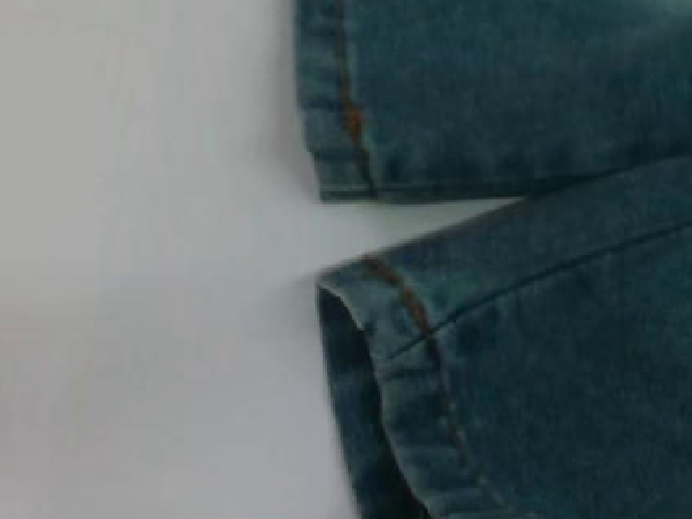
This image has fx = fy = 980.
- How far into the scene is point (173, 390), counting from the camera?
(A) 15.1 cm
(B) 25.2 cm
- B
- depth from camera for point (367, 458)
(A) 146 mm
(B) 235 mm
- B
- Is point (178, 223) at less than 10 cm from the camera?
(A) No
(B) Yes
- A
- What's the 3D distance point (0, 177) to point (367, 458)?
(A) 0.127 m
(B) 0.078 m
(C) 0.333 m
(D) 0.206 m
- A
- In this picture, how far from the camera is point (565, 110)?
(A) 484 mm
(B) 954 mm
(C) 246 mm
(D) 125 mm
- C
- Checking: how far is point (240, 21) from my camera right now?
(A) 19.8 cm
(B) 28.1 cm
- B
